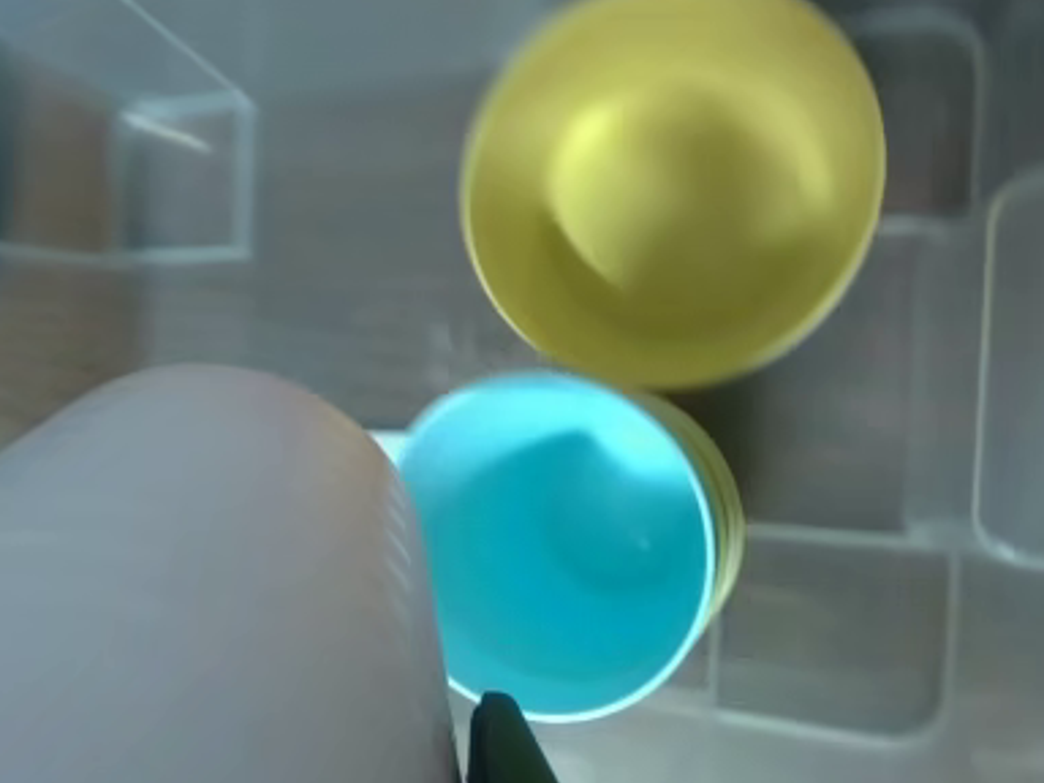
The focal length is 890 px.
Ignoring the half of the frame that the part of the container at (x=887, y=773) is in, which half remains to look at, left or right?
Options: left | right
Answer: left
Assuming grippers parked at each side edge of the image and the closer one picks things up, will the right gripper pick up the container at (x=887, y=773)?
Options: yes | no
Answer: yes
